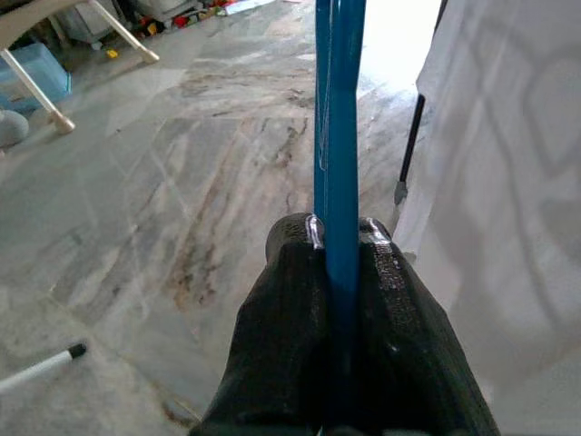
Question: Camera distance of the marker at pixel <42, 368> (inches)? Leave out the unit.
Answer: 31.5

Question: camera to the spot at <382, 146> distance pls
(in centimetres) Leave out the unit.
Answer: 111.6

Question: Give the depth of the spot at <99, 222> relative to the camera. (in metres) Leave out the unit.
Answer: 1.101

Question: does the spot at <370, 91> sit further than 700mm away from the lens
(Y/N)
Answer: Y

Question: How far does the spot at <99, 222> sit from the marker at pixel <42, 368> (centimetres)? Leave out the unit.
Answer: 43.1

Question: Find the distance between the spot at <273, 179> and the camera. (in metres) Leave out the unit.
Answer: 1.097

